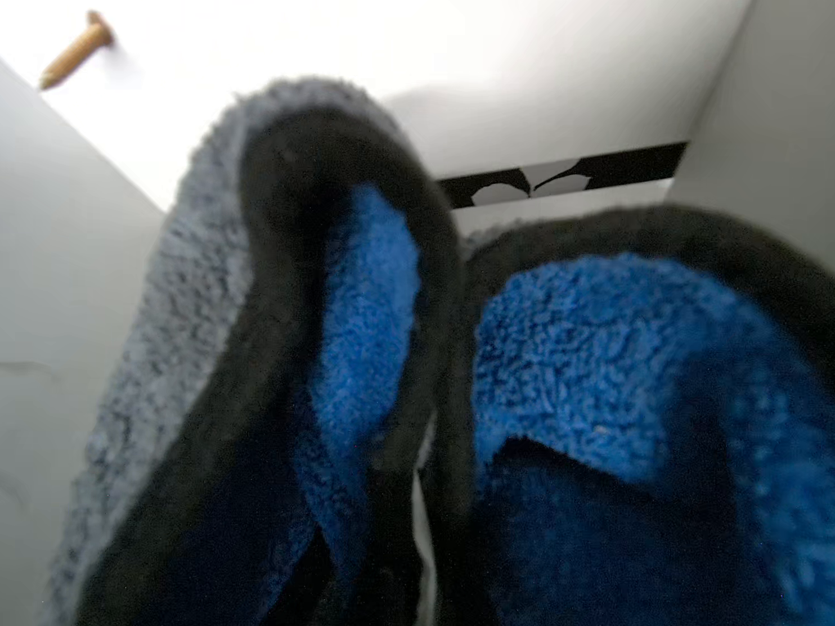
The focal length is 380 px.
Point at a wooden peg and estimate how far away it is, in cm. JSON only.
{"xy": [77, 50], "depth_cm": 7.9}
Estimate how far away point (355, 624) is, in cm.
6.1
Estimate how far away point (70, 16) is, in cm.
8.1
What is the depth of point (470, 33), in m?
0.075
